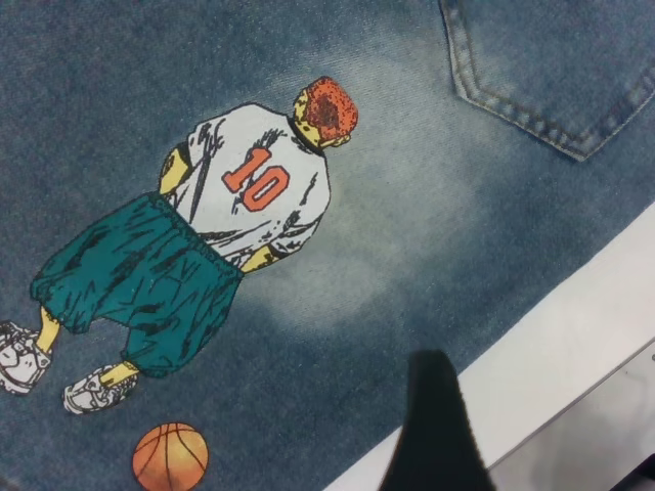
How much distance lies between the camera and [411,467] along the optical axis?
0.086 m

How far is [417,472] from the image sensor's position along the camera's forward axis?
85mm

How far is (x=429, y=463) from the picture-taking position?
87mm
